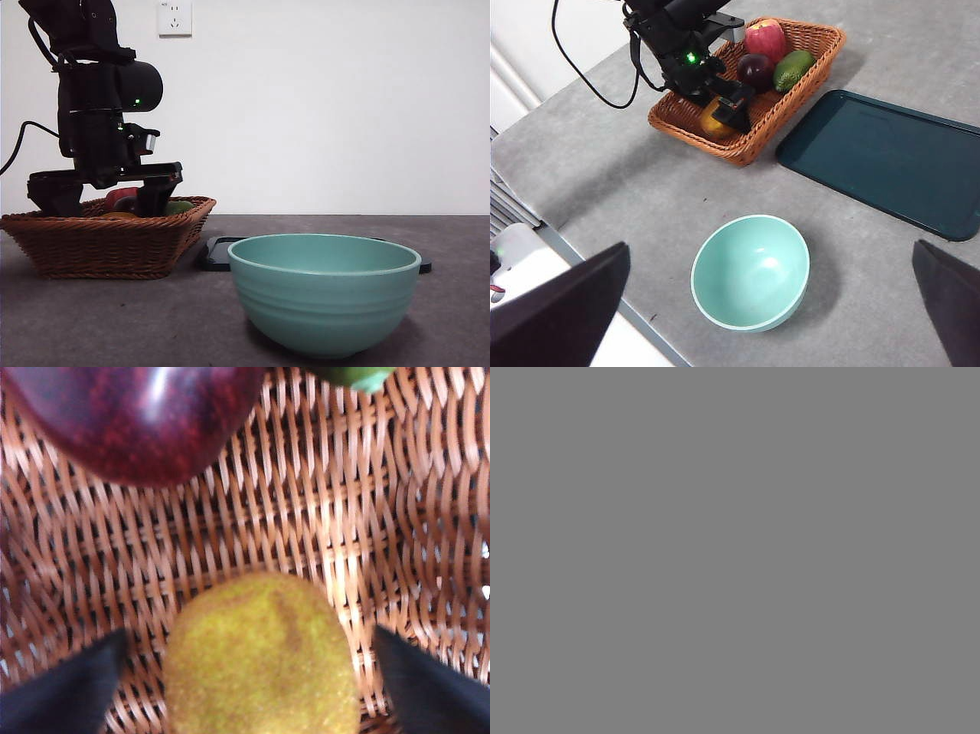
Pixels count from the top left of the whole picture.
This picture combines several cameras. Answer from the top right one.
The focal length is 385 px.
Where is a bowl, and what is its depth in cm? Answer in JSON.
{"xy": [749, 273], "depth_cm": 42.3}
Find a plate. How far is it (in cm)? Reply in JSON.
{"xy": [897, 162], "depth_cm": 48.3}
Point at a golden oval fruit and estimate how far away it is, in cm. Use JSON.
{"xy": [709, 120], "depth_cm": 54.1}
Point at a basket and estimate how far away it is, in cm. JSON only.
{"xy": [747, 150], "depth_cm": 49.6}
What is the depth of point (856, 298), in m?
0.392
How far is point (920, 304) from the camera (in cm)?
37.3
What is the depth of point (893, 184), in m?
0.464
